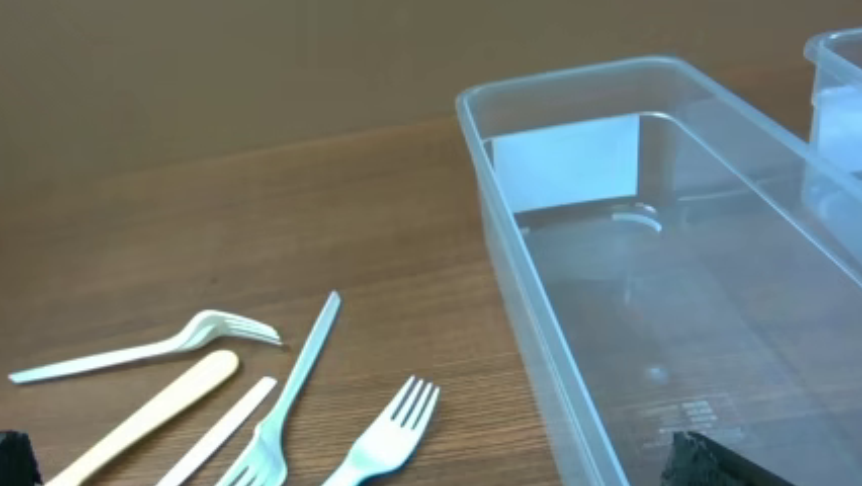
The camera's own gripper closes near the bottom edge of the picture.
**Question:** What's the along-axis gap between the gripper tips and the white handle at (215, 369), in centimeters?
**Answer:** 22.5

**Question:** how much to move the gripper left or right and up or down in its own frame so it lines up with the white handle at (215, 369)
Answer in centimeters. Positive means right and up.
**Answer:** -7.7, -15.7

